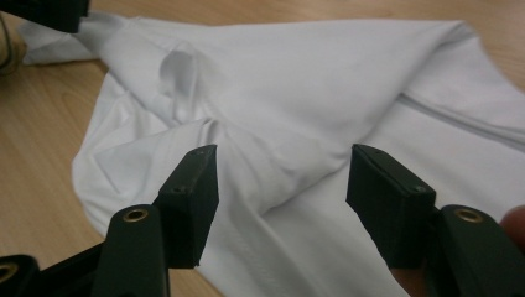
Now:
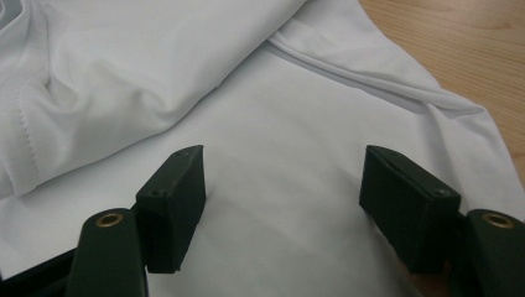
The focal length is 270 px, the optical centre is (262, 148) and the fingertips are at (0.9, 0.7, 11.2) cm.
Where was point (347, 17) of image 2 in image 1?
[475, 69]
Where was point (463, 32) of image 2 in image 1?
out of view
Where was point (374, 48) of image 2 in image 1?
[509, 102]
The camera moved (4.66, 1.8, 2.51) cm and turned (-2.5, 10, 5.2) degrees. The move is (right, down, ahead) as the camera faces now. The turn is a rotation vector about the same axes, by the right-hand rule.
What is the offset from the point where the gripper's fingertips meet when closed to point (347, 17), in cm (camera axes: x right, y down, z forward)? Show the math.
Match in image 1: (475, 69)
Lens distortion: small
With the camera's turn undone = (475, 69) rotated by (2.5, -10, -5.2) degrees = (402, 50)
Disparity in x = 402 - 347 = 55 px
Pixels from centre = 402 - 262 = 140 px
Depth = (focal length · move right - pixels from centre · move ahead) / disparity = (270 · 4.66 - 140 · 2.51) / 55 = (1258.2 - 351.4) / 55 = 906.8 / 55 = 16.5 cm
Right of the camera = (x - centre x) · depth / focal length = (347 - 262) · 16.5 / 270 = 5.2 cm
Down from the camera = (y - centre y) · depth / focal length = (17 - 148) · 16.5 / 270 = -8.0 cm
Offset = (right, down, depth) - fingertips = (5.2, -8.0, 16.5) - (0.9, 0.7, 11.2) = (4.3, -8.7, 5.3) cm
Is that point where the fingertips would close? no
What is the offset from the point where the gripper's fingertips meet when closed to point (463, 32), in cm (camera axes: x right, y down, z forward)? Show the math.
Match in image 1: out of view, so can't triangulate
Depth ≈ 16.0 cm
Right of the camera ≈ 12.1 cm
Down from the camera ≈ -6.9 cm
Offset = (right, down, depth) - fingertips = (12.1, -6.9, 16.0) - (0.9, 0.7, 11.2) = (11.2, -7.6, 4.8) cm
Is that point where the fingertips would close? no
